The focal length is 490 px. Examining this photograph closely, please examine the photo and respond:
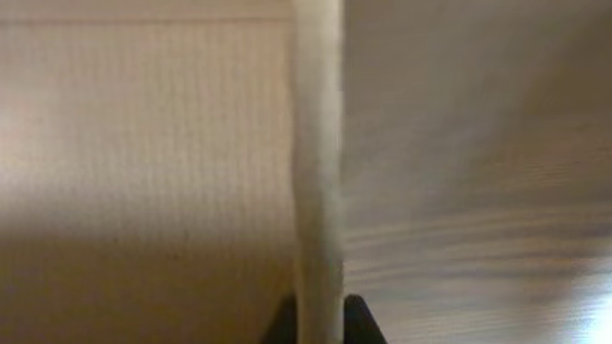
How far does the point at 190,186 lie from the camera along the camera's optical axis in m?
0.156

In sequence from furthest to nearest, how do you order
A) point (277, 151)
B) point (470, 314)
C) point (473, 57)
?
point (470, 314) → point (473, 57) → point (277, 151)

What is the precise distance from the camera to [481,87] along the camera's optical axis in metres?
0.238

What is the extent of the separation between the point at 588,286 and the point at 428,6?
0.173 m

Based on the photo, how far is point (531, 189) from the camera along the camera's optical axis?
0.247 m

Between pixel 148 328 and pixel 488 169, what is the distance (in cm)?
17.4

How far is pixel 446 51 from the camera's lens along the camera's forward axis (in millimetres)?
234

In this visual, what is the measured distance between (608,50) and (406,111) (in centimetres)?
11.0

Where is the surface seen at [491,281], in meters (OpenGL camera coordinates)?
(0.099, -0.058, -0.255)

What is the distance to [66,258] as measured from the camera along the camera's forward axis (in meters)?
0.159

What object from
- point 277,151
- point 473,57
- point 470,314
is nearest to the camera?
point 277,151

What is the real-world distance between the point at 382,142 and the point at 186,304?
0.124 m

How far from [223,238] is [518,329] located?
0.186 metres

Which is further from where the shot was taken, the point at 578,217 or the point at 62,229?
the point at 578,217

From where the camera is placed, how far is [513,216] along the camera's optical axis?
0.250m

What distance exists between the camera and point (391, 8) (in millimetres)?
230

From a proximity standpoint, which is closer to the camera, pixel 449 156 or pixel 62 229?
pixel 62 229

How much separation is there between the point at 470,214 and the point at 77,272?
0.595 ft

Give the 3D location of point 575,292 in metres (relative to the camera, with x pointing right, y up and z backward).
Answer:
(0.146, -0.065, -0.258)

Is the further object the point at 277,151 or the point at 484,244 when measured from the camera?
the point at 484,244

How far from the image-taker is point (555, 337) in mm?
262

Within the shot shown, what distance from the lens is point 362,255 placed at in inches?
9.84

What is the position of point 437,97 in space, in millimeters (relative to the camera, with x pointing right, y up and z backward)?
(66, 37, -238)
